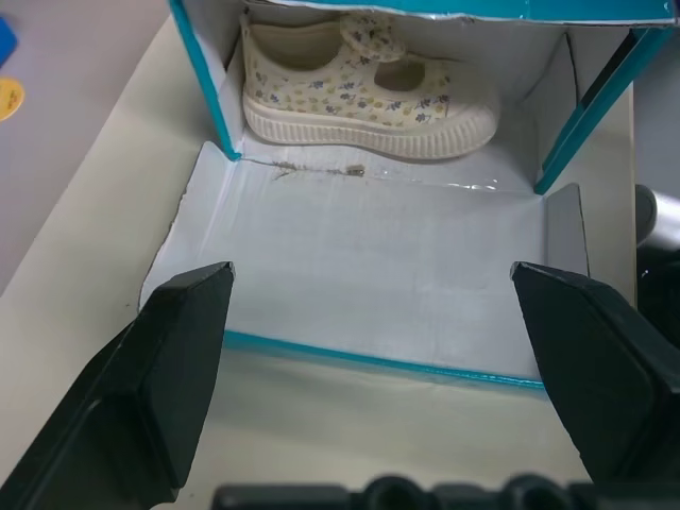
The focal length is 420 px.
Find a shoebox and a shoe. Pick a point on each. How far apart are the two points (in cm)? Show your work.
Shoebox: pixel (372, 257), depth ≈ 25.7 cm
Shoe: pixel (334, 82), depth ≈ 24.0 cm
Gap in the image plane ≈ 10.3 cm
Depth gap = 25.7 − 24.0 = 1.7 cm
Total distance = √(gap in the image plane² + depth gap²) = √(10.3² + 1.7²) = 10.4 cm
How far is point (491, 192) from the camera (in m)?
0.272
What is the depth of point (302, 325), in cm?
24.1
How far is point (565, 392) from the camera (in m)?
0.081
